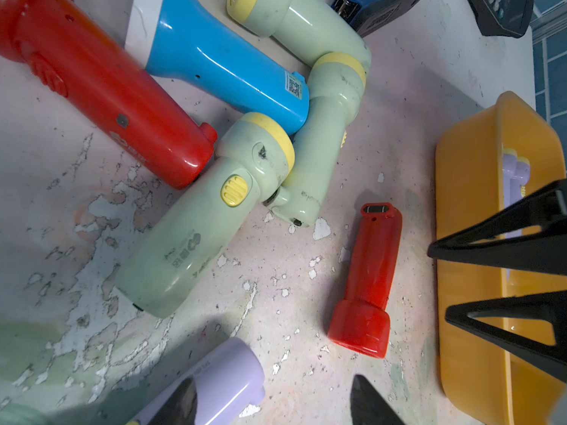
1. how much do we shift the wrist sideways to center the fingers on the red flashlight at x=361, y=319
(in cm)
right 6.6 centimeters
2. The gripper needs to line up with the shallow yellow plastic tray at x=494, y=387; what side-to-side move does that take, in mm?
right 214 millimeters
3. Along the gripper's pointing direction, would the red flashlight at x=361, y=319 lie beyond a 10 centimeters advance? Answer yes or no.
no
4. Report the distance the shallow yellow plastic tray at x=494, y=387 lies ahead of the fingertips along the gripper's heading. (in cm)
~9.3 centimeters
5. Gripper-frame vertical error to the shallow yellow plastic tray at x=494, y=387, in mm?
down 144 millimeters
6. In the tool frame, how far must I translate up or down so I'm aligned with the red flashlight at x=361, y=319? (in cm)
down 5.1 centimeters
